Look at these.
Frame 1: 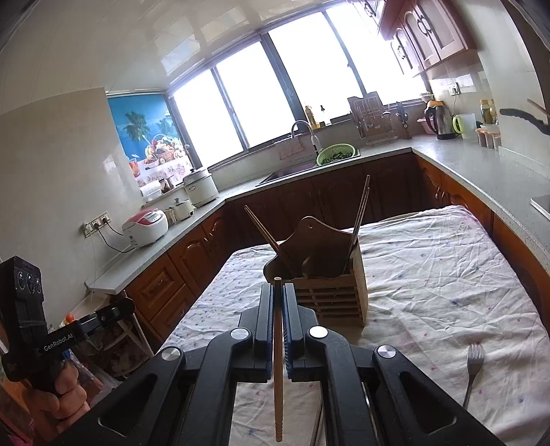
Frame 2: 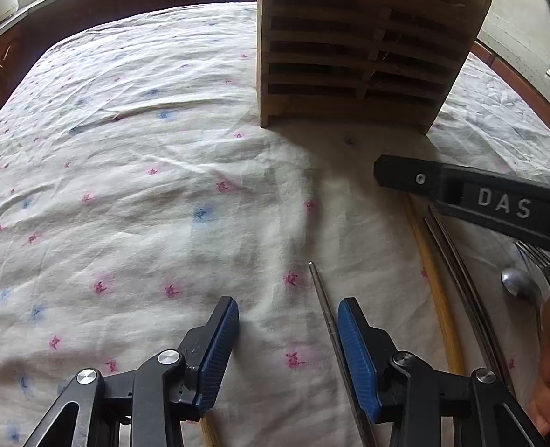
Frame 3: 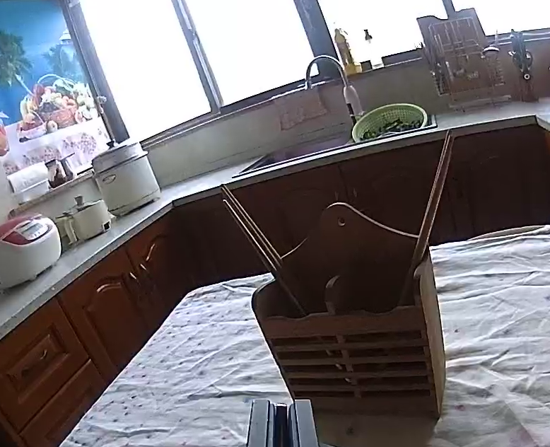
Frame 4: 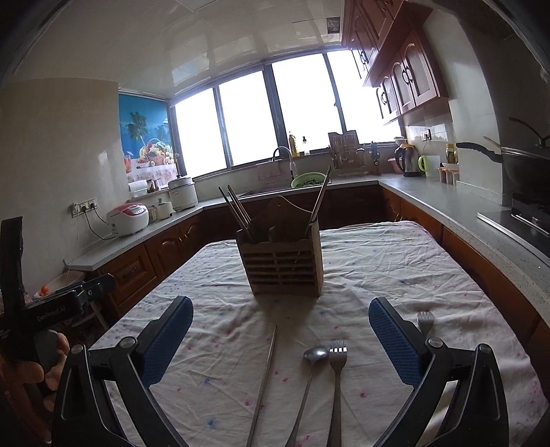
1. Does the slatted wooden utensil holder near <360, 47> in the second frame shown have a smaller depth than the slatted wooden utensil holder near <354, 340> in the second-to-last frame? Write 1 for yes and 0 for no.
1
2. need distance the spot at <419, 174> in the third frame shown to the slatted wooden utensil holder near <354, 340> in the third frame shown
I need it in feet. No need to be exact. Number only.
4
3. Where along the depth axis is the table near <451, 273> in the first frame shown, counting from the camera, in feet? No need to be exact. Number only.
1
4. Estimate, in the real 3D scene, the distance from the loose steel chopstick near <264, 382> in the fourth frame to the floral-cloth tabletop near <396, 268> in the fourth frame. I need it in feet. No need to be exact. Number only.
1
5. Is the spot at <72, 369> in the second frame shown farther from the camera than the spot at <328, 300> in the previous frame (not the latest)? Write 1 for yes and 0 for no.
0
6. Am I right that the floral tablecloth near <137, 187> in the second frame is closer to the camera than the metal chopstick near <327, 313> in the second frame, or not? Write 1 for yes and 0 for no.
0
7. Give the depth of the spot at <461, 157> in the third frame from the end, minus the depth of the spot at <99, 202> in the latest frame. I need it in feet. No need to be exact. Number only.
-3
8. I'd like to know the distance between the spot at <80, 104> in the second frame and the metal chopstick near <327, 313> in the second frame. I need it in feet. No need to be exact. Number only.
1
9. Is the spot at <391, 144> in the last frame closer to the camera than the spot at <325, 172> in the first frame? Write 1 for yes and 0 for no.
0
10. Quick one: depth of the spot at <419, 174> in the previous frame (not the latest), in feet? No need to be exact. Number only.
5
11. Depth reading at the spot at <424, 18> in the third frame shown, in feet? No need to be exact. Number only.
5
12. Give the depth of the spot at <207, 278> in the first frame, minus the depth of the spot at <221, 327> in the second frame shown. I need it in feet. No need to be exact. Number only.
4
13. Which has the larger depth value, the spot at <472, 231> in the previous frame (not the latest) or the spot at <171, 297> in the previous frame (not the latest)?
spot at <171, 297> in the previous frame (not the latest)
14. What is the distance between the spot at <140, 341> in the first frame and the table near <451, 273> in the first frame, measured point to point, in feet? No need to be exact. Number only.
5
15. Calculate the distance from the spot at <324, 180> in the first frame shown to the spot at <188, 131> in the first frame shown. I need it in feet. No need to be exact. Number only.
6
